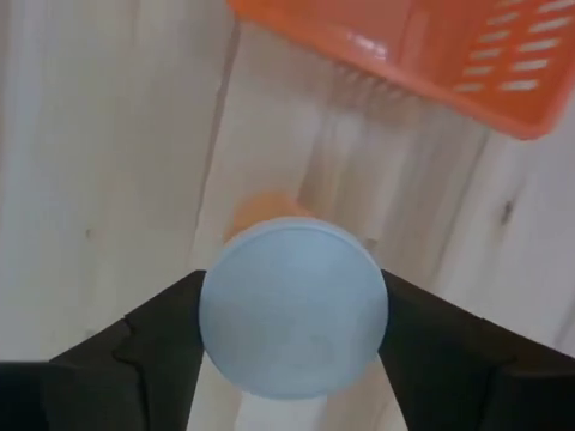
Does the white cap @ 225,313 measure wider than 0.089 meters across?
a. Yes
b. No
b. No
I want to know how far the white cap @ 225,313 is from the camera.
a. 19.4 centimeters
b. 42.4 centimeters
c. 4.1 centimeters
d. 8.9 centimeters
d. 8.9 centimeters
